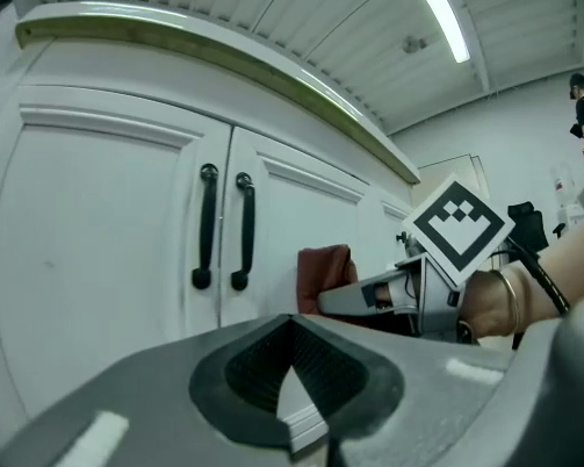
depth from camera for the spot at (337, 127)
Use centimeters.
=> The depth is 31.2 cm.
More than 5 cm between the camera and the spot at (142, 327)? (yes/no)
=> yes
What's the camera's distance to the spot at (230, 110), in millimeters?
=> It's about 183 mm away.
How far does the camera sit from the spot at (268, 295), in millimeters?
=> About 195 mm from the camera.
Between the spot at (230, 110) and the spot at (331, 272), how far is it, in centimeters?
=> About 23.0 cm apart.
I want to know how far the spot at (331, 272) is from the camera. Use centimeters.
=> It's roughly 19.1 cm from the lens.
